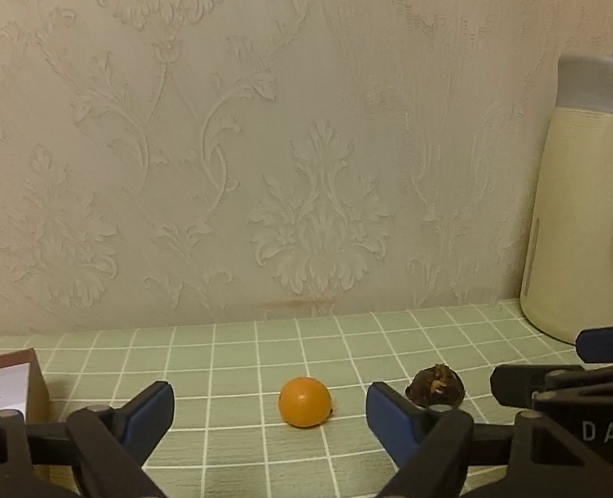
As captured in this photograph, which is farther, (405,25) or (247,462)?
(405,25)

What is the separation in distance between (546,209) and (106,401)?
0.412 meters

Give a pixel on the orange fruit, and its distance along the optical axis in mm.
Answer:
[305, 401], 247 mm

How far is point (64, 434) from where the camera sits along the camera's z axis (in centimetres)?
7.9

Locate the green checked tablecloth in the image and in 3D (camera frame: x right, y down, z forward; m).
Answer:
[226,358], at (-0.065, 0.089, 0.331)

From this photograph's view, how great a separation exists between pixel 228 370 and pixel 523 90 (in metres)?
0.405

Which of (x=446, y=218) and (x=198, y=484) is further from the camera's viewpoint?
(x=446, y=218)

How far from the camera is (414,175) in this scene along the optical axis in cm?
39.6

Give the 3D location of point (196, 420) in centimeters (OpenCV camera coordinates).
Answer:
(-7.4, 11.6, 25.9)

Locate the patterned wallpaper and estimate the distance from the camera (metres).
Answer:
(226, 133), 0.359 metres

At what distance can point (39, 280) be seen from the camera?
36.6 centimetres

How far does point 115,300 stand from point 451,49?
0.420 meters

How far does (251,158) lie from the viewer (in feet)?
1.211

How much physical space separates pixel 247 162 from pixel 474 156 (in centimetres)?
22.8

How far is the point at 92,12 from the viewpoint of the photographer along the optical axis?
0.301 meters

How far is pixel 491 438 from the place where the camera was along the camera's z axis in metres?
0.085

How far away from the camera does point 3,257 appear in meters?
0.351

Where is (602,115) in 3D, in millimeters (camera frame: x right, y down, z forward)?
(252, -120, 276)

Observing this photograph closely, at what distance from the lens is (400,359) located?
1.079 ft

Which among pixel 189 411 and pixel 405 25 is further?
pixel 405 25
